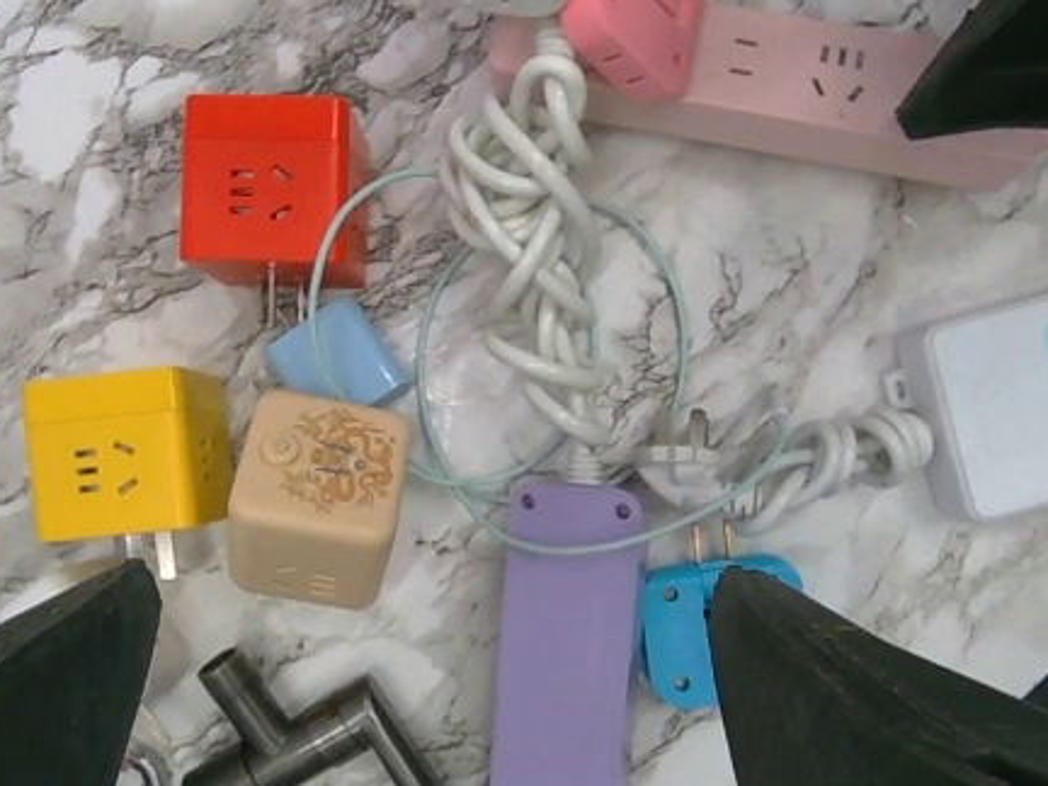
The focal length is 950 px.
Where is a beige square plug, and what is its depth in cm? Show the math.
Location: (321, 464)
Endpoints: (298, 600), (333, 402)
Apparent size = √((333 − 298)² + (600 − 402)²) = 201 px
True size ≈ 7.4 cm
Depth = focal length × true size ÷ apparent size = 950 × 7.4 ÷ 201 = 35.0 cm
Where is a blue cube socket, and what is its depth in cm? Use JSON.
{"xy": [369, 377], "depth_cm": 36.4}
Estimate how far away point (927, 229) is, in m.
0.383
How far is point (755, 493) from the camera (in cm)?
36.0
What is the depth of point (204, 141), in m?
0.333
